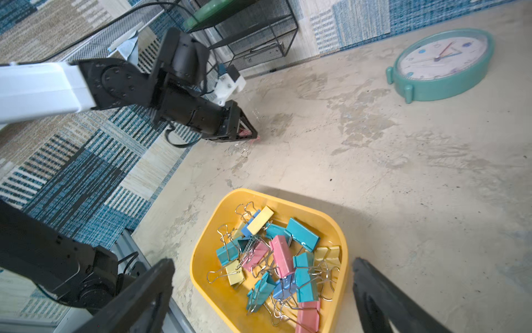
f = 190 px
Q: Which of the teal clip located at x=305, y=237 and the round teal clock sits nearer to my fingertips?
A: teal clip
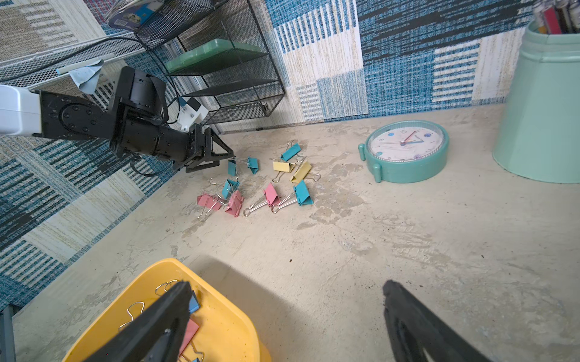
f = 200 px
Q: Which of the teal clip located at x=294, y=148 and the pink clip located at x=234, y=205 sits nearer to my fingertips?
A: pink clip
